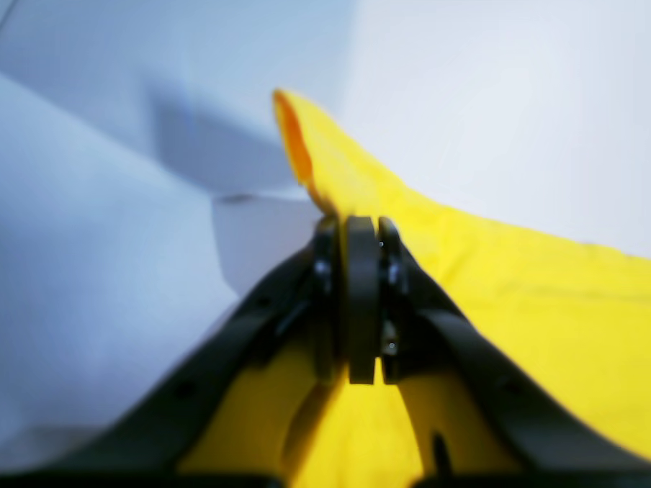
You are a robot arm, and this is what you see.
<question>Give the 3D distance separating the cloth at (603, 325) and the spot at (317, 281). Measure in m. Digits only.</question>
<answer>0.178</answer>
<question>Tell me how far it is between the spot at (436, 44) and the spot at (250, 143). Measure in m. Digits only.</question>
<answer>0.134</answer>
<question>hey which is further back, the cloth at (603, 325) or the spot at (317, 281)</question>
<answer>cloth at (603, 325)</answer>
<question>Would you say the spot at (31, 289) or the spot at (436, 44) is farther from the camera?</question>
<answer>spot at (436, 44)</answer>
